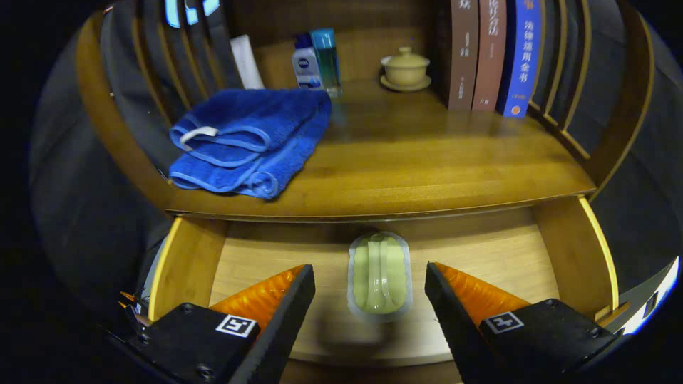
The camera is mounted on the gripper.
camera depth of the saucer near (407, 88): 33.1 centimeters.
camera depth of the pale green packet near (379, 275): 23.1 centimeters.
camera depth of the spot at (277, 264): 29.8 centimeters.
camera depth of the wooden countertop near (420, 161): 22.6 centimeters.
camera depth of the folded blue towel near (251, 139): 22.1 centimeters.
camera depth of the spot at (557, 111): 19.4 centimeters.
